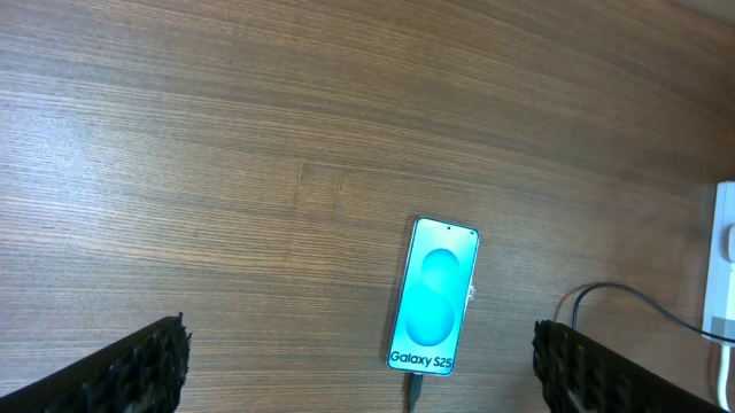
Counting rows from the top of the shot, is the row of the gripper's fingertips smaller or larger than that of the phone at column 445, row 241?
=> Larger.
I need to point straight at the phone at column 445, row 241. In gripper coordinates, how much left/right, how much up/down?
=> 7.4 centimeters to the right, then 11.6 centimeters down.
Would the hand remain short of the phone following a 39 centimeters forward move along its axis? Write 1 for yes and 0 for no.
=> 0
